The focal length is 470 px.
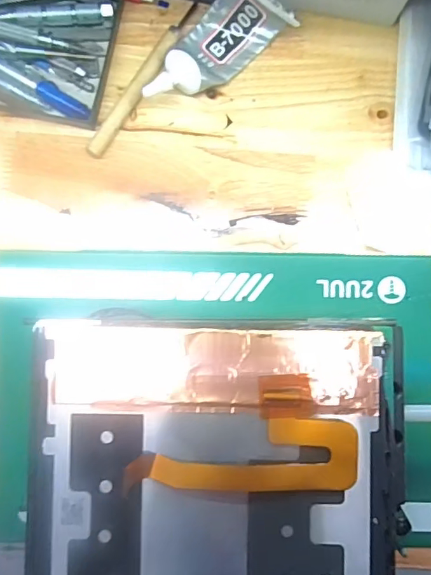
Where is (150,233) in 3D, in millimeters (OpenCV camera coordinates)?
(-45, -38, 329)

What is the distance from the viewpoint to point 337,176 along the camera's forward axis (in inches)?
13.04

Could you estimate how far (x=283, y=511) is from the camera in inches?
7.62

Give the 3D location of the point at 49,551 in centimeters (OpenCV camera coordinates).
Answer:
(-6.7, 10.7, 18.9)

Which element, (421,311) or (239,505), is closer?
(239,505)

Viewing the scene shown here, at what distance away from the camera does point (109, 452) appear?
192 millimetres

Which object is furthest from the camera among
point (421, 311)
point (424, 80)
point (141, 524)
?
point (424, 80)

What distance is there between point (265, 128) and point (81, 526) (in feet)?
0.89

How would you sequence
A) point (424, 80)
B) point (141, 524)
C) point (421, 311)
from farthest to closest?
point (424, 80) > point (421, 311) > point (141, 524)

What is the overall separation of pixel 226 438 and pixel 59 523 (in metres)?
0.08

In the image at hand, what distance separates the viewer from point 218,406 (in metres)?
0.19

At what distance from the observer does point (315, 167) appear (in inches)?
13.15

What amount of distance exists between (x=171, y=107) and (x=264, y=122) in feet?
0.22

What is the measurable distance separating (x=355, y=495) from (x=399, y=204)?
0.678 feet

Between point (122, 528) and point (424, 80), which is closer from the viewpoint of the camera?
point (122, 528)

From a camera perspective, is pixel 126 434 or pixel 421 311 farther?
pixel 421 311

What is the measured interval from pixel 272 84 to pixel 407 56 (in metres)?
0.09

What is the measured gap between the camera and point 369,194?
329 mm

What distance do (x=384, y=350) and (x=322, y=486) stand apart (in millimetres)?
61

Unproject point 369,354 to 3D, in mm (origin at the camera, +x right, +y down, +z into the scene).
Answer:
(64, 28, 196)

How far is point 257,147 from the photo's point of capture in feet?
1.10

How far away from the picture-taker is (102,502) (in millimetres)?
192

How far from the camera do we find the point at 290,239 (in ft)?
1.10
